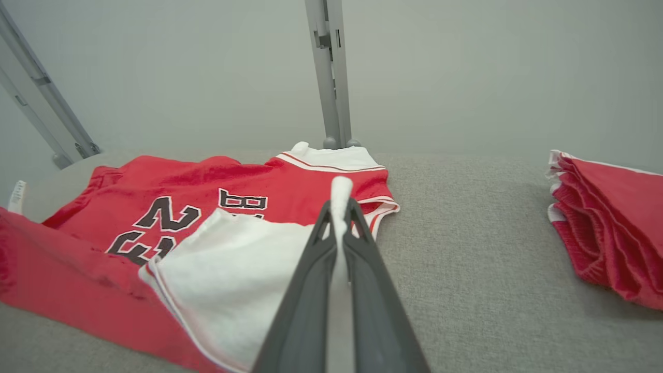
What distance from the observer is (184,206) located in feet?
0.978

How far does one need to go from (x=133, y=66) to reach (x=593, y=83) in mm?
1144

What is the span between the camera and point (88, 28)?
27.61 inches

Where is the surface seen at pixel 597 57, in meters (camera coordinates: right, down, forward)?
(0.498, -0.239, 0.456)

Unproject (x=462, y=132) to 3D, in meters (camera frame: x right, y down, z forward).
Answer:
(0.310, -0.126, 0.608)

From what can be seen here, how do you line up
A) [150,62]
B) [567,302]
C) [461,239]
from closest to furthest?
[567,302]
[461,239]
[150,62]

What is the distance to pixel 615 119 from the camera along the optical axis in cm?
50.6

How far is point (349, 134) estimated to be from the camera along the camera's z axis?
693 mm

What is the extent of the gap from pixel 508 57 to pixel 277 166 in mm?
498

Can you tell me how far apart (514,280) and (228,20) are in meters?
0.730

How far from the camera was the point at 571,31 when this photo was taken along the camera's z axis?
1.461ft

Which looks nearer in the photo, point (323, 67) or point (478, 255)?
point (478, 255)

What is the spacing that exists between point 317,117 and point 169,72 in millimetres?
453

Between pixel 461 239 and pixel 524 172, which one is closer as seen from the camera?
pixel 461 239

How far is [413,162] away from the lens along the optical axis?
349 mm

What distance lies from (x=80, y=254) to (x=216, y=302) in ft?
0.715

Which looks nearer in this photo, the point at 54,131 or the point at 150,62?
the point at 150,62

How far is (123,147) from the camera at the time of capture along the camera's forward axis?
0.969 m

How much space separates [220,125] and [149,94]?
249 mm

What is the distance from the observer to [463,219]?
0.249 metres

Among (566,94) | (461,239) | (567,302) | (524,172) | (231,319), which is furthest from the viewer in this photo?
(566,94)

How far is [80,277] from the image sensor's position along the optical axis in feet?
0.768

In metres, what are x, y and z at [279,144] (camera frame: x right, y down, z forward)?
(-0.158, -0.123, 0.782)
